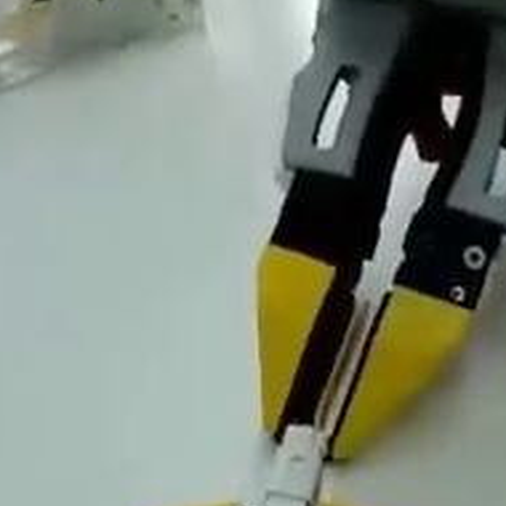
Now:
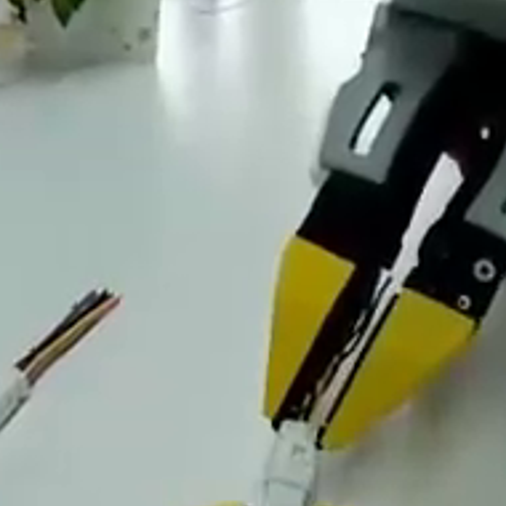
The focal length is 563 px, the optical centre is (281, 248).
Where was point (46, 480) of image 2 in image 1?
out of view
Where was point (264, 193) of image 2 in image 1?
hidden
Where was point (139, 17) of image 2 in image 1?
out of view
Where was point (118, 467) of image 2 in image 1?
out of view
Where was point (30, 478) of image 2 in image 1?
out of view
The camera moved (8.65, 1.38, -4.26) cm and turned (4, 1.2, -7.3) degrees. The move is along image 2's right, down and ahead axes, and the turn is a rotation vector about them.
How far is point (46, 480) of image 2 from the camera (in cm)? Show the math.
In image 1: out of view, so can't triangulate
Estimated depth ~ 15.0 cm
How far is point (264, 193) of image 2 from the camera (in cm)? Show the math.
In image 1: hidden, so can't triangulate
Estimated depth ~ 32.9 cm
